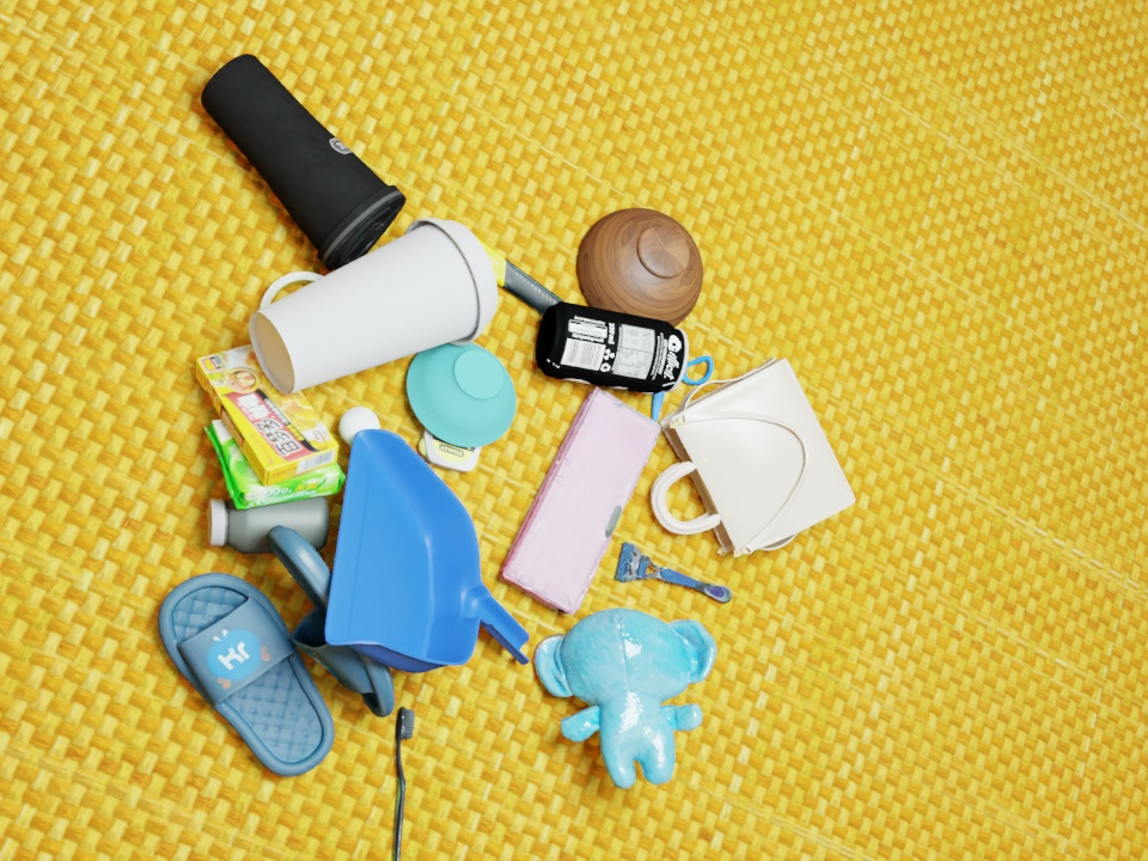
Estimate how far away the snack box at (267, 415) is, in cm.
102.8
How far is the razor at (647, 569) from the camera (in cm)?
118.4
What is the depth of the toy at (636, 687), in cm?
110.1
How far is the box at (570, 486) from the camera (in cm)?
115.1
